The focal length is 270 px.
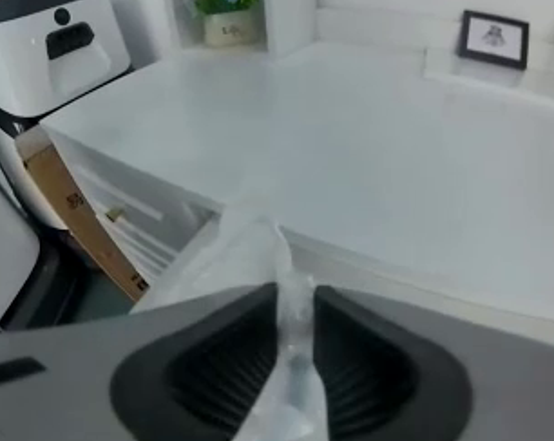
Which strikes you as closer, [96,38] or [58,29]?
[58,29]

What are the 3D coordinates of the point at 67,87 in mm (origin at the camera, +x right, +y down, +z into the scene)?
(-666, -372, 680)

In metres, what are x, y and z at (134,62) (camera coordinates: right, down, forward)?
(-0.679, -0.692, 1.053)

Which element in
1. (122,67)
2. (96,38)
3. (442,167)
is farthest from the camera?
(122,67)

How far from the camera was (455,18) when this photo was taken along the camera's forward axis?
16.81 inches

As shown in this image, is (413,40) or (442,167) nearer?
(442,167)

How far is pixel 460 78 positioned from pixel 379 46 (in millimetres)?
258

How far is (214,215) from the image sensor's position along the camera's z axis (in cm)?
29.2

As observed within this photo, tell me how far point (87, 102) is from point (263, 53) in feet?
1.22

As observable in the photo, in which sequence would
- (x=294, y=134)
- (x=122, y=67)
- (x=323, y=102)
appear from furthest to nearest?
(x=122, y=67)
(x=323, y=102)
(x=294, y=134)

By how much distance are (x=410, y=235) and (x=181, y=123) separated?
30.1cm

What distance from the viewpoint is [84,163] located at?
0.38 m

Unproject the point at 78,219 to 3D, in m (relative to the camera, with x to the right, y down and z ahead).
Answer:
(-0.517, 0.020, 0.653)

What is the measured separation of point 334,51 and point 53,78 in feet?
2.69

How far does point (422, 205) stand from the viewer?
21.7cm

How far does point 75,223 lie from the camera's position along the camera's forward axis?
2.122ft

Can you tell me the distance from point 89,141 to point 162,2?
811mm

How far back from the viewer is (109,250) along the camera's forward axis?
2.531 feet

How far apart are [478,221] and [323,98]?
26.1 cm

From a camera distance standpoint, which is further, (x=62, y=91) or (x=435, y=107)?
(x=62, y=91)

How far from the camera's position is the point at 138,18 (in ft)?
2.83

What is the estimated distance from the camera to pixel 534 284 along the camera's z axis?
6.17 inches

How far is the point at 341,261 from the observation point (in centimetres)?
20.4
